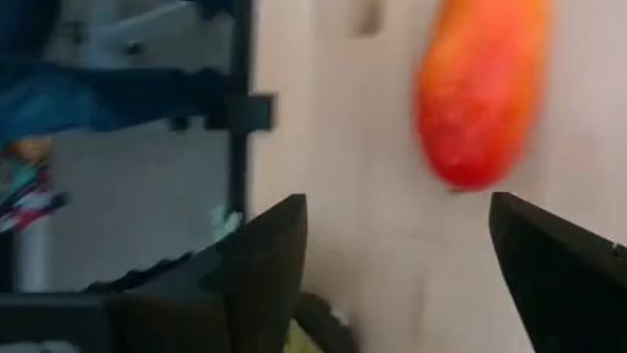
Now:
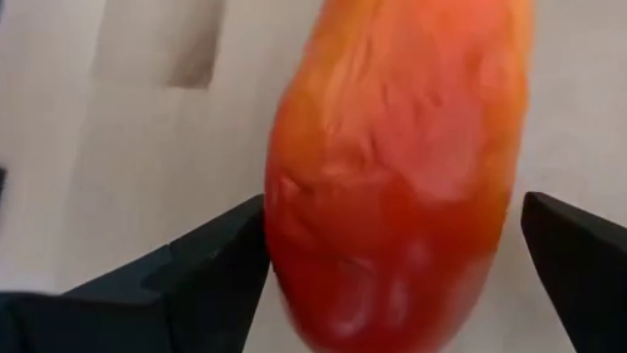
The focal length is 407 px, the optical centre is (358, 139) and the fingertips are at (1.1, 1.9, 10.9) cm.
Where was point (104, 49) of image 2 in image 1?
[319, 17]
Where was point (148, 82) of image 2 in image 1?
[344, 36]
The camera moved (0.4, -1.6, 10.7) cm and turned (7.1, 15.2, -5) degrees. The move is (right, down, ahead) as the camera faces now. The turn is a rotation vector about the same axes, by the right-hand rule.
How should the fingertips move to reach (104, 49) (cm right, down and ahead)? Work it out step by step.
In image 1: (319, 17)
Lens distortion: small
Corrected for the turn = (319, 17) rotated by (-7.1, -15.2, 5) degrees = (217, 57)
Shift in x = 217 - 104 = 113 px
Pixels from centre = 217 - 358 = -141 px
Depth = (focal length × move right - pixels from centre × move ahead) / shift = (407 × 0.4 - (-141) × 10.7) / 113 = (162.8 - (-1508.7)) / 113 = 1671.5 / 113 = 14.8 cm
Right of the camera = (x - centre x) × depth / focal length = (104 - 358) × 14.8 / 407 = -9.2 cm
Down from the camera = (y - centre y) × depth / focal length = (49 - 139) × 14.8 / 407 = -3.3 cm
From the fingertips = (right, down, depth) - fingertips = (-9.2, -3.3, 14.8) - (1.1, 1.9, 10.9) = (-10.3, -5.2, 3.9) cm
Would closing now pinch that exact spot? no
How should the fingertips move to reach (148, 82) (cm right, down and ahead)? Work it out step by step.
In image 1: (344, 36)
Lens distortion: small
Corrected for the turn = (344, 36) rotated by (-7.1, -15.2, 5) degrees = (241, 80)
Shift in x = 241 - 148 = 93 px
Pixels from centre = 241 - 358 = -117 px
Depth = (focal length × move right - pixels from centre × move ahead) / shift = (407 × 0.4 - (-117) × 10.7) / 93 = (162.8 - (-1251.9)) / 93 = 1414.7 / 93 = 15.2 cm
Right of the camera = (x - centre x) × depth / focal length = (148 - 358) × 15.2 / 407 = -7.8 cm
Down from the camera = (y - centre y) × depth / focal length = (82 - 139) × 15.2 / 407 = -2.1 cm
From the fingertips = (right, down, depth) - fingertips = (-7.8, -2.1, 15.2) - (1.1, 1.9, 10.9) = (-8.9, -4.0, 4.3) cm
Would closing now pinch that exact spot? no
